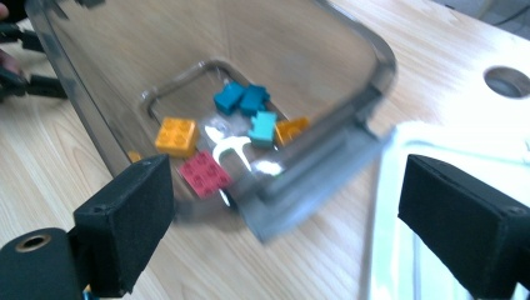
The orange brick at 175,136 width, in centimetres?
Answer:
Somewhere near 3.6 cm.
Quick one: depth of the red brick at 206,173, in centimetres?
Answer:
Around 24.6 cm.
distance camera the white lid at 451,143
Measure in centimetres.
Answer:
The depth is 26.0 cm.
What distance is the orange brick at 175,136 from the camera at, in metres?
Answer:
I'd estimate 0.256 m.
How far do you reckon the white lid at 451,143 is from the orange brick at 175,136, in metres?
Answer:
They're about 0.264 m apart.
